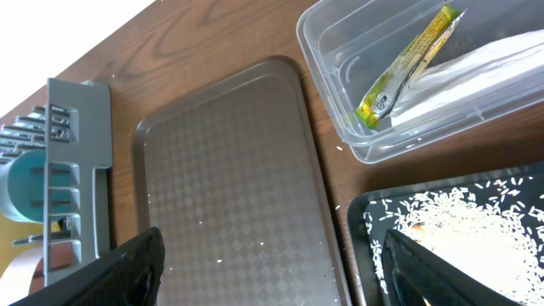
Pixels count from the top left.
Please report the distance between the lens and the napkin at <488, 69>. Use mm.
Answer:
236 mm
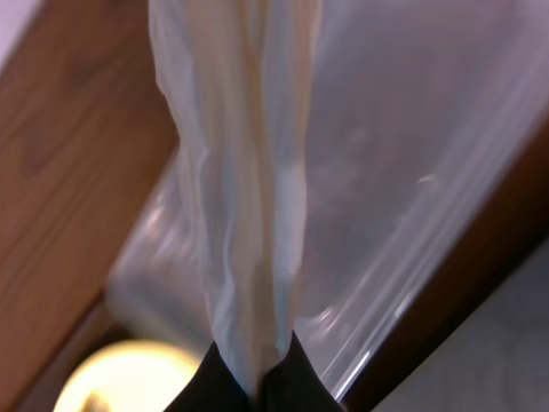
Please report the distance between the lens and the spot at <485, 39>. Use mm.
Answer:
259 mm
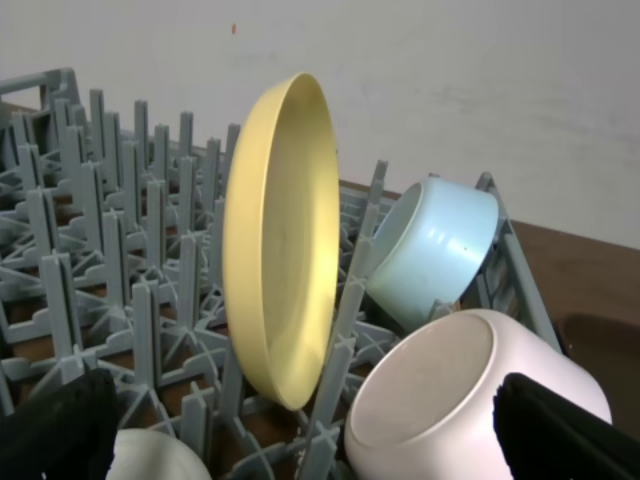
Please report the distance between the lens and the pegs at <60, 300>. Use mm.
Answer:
236 mm
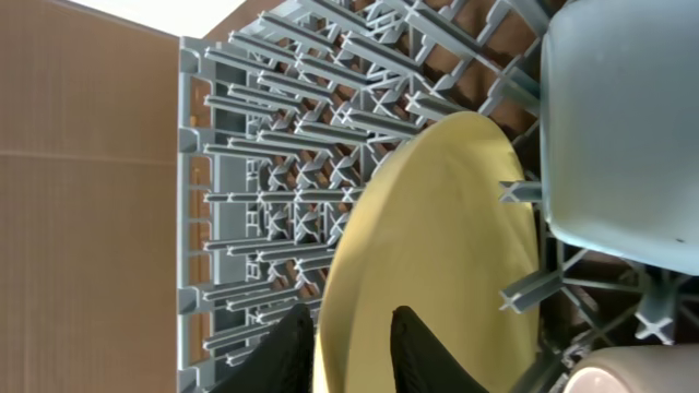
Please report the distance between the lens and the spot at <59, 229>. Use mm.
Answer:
463 mm
